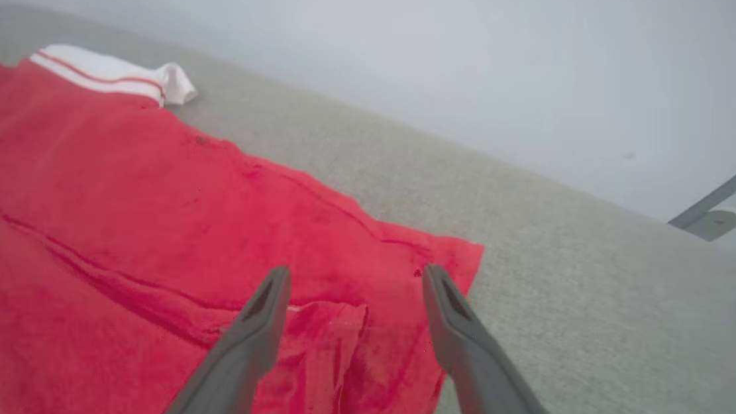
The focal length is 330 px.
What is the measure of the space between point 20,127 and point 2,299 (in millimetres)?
137

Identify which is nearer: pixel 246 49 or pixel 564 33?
pixel 564 33

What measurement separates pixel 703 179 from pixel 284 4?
54.8 cm

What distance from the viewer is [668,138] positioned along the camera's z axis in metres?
0.375

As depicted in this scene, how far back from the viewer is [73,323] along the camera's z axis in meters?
0.152

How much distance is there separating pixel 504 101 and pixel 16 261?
466 mm

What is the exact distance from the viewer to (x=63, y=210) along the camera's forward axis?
0.610ft

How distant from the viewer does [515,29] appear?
1.138 ft

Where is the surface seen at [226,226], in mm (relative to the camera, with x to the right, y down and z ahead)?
(-89, 13, 201)

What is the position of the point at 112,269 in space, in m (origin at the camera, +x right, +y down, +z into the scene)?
(-0.143, 0.035, 0.171)

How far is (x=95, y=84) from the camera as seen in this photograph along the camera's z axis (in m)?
0.249

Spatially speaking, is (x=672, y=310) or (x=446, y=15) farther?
(x=446, y=15)

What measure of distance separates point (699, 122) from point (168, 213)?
507mm

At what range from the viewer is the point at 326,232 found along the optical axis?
202 millimetres

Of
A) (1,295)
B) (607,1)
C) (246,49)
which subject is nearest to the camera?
(1,295)

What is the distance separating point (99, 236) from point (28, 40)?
345 mm

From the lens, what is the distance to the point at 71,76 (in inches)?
10.02

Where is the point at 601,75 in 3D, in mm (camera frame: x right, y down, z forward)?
(243, -137, 352)

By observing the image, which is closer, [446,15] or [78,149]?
[78,149]

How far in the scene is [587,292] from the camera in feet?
0.706

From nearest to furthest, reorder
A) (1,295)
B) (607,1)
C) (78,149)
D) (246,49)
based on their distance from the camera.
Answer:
1. (1,295)
2. (78,149)
3. (607,1)
4. (246,49)

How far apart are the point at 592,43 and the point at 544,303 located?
0.279 m

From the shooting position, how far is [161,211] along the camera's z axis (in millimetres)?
199
